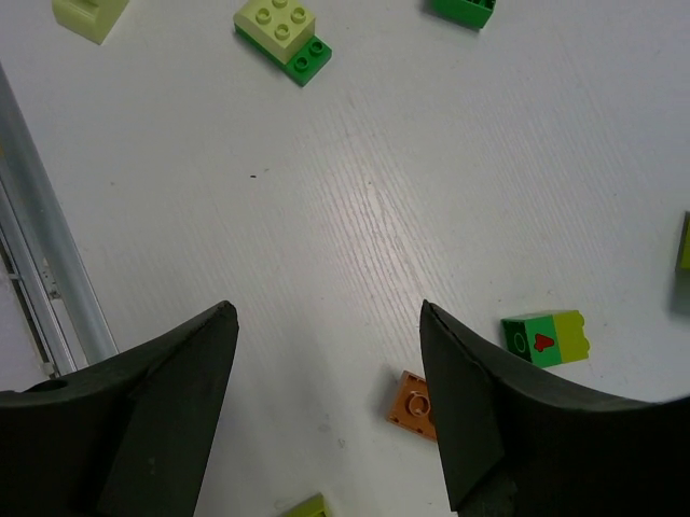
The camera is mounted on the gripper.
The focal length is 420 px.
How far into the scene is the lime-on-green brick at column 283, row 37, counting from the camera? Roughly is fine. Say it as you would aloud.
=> twenty-seven centimetres
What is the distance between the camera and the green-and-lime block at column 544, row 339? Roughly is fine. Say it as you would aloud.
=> twenty-seven centimetres
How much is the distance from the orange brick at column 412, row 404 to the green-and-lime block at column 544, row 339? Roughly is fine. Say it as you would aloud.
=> nine centimetres
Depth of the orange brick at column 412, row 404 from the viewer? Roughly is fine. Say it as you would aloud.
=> twenty-six centimetres
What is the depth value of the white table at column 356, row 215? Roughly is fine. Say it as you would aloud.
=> twenty-nine centimetres
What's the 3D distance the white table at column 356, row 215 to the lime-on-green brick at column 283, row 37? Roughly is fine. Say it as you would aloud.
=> twelve centimetres
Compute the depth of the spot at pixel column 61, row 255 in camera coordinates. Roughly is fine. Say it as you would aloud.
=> twenty-eight centimetres
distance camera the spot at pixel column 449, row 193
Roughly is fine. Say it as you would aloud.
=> thirty centimetres
